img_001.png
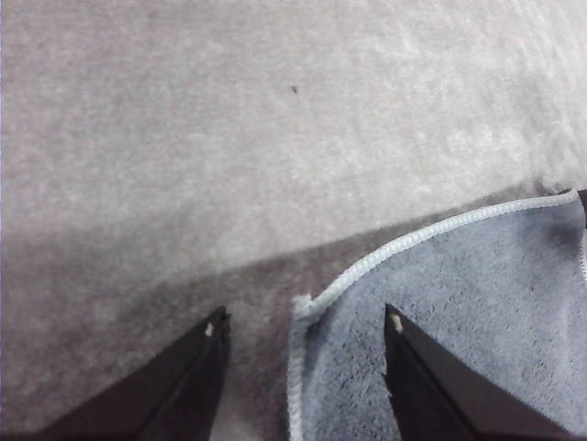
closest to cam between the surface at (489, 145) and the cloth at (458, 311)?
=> The cloth at (458, 311) is nearer the lens.
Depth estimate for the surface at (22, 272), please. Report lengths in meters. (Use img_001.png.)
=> It's about 0.103 m away.
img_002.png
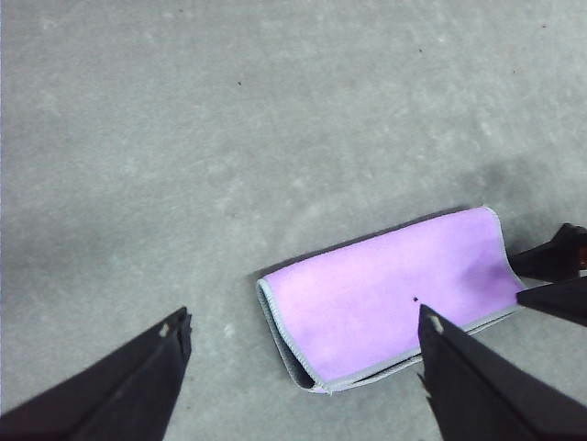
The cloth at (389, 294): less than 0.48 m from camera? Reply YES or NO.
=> YES.
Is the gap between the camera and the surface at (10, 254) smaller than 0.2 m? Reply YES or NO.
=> NO.
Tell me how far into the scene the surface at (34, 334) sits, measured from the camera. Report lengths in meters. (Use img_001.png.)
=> I'd estimate 0.101 m.
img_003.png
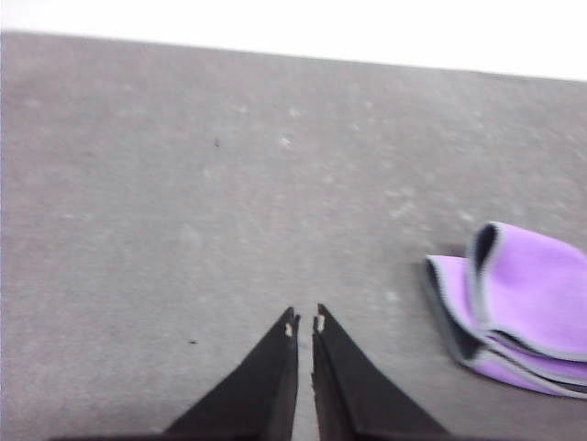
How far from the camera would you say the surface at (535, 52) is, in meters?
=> Roughly 0.730 m from the viewpoint.
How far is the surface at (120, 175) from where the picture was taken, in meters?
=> Approximately 0.400 m.
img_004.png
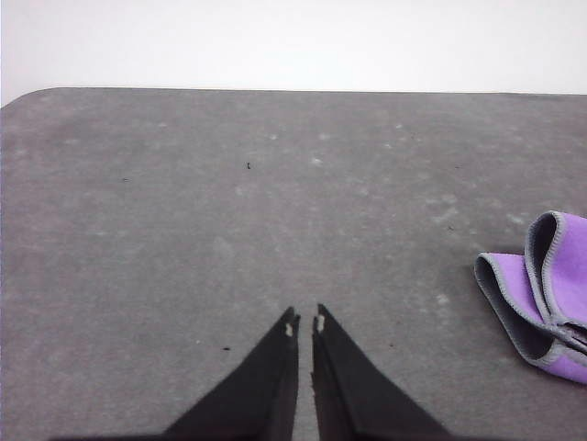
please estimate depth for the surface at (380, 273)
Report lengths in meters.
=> I'd say 0.319 m.
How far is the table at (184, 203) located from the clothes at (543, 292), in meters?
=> ~0.300 m
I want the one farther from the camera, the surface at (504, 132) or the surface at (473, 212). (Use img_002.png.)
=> The surface at (504, 132) is further away.
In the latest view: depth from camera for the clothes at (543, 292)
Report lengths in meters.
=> About 0.280 m from the camera.
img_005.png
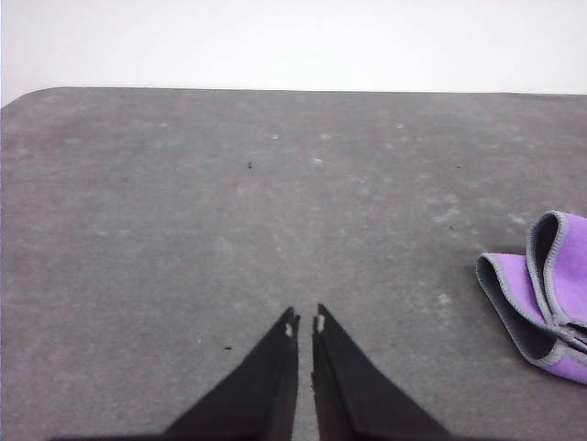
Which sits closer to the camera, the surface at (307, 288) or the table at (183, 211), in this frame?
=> The surface at (307, 288).
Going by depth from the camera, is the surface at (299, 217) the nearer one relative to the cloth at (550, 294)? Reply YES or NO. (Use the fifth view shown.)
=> NO.
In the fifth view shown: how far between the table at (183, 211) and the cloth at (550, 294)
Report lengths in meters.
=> Straight line: 0.295 m.
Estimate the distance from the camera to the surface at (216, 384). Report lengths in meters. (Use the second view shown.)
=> The depth is 0.320 m.
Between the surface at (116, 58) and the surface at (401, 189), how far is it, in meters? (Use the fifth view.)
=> My estimate is 0.499 m.
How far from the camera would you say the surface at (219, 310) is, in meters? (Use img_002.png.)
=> 0.336 m.
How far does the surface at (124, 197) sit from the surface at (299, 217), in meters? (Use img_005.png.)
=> My estimate is 0.166 m.
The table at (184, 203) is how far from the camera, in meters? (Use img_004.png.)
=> 0.390 m or so.
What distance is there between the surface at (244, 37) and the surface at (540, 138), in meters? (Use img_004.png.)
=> Roughly 0.453 m in a straight line.
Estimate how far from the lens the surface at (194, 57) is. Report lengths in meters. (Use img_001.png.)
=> 0.146 m from the camera.
